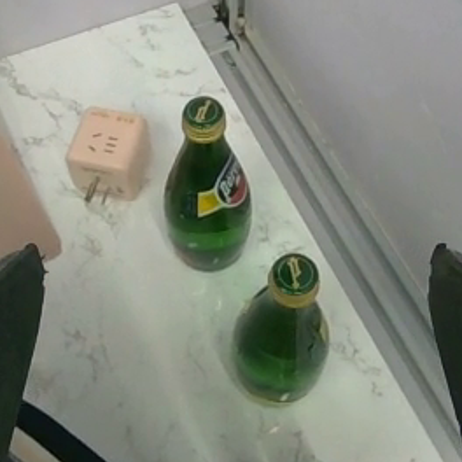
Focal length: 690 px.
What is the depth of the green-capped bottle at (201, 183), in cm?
50.0
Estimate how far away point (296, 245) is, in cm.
58.9
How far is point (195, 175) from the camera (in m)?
0.469
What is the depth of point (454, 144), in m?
0.482
